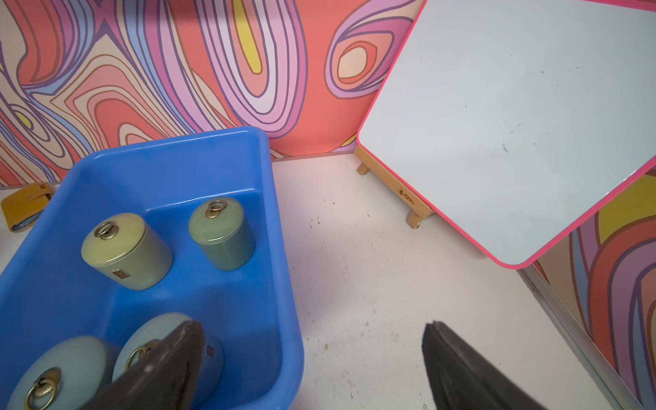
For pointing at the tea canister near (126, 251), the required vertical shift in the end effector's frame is down.
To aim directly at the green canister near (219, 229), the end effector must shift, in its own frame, down.
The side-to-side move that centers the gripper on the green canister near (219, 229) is 14 centimeters left.
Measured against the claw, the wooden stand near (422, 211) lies right.
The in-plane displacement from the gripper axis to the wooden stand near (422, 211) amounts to 17 centimeters right and 9 centimeters down.
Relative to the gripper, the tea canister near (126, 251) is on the left.
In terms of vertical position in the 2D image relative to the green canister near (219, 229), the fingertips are further down.
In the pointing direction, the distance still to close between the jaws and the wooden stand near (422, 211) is 28 centimeters.
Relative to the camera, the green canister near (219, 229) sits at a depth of 32 centimeters.
